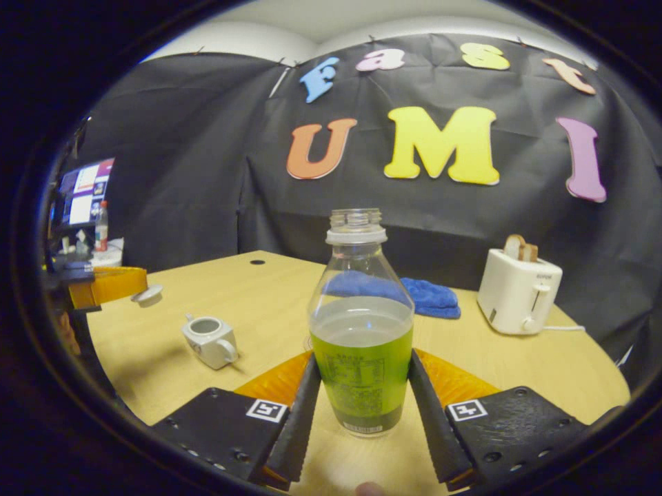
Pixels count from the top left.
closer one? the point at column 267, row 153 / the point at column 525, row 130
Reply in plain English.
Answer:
The point at column 525, row 130.
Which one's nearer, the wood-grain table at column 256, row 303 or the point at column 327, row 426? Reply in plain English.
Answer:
Going with the point at column 327, row 426.
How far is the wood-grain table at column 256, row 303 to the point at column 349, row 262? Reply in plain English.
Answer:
Close to 0.38 metres.
